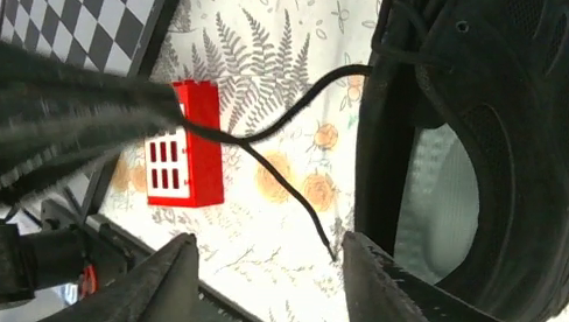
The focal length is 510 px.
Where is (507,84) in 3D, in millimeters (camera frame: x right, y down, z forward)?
(78, -27, 179)

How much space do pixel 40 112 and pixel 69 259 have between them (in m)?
0.417

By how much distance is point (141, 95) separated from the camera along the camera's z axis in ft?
0.615

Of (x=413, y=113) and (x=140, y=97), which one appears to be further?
(x=413, y=113)

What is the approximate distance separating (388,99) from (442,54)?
2.9 cm

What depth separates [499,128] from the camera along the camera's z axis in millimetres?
180

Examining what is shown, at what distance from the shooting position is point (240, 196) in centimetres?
40.0

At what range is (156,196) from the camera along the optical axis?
0.417 metres

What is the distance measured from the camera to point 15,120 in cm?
15.9

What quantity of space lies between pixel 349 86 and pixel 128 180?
0.273 metres

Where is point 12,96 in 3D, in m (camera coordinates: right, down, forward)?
(-0.088, -0.021, 0.160)

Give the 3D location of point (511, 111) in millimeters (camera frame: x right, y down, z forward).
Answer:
(80, -17, 180)

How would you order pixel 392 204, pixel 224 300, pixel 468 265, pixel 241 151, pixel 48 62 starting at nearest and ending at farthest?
1. pixel 48 62
2. pixel 468 265
3. pixel 392 204
4. pixel 241 151
5. pixel 224 300

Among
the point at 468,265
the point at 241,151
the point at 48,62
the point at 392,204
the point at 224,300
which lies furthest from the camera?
the point at 224,300

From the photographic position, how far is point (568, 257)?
219 millimetres

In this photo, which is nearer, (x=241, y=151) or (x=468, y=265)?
(x=468, y=265)

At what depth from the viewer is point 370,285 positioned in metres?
0.107

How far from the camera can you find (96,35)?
19.23 inches

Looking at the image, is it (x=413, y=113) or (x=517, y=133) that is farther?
(x=413, y=113)

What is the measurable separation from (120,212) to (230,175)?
0.572ft

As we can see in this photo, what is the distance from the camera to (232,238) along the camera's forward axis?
0.409 meters

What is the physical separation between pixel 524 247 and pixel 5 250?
0.461m

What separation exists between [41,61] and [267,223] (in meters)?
0.238
